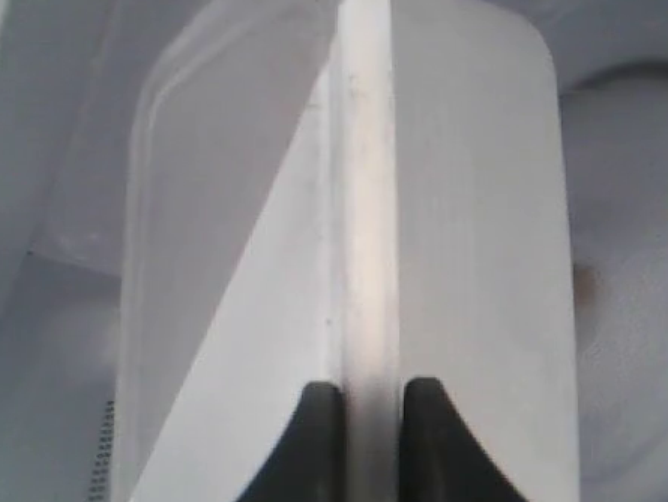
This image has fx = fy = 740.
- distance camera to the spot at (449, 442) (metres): 0.095
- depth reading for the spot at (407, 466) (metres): 0.092
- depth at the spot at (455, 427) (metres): 0.100
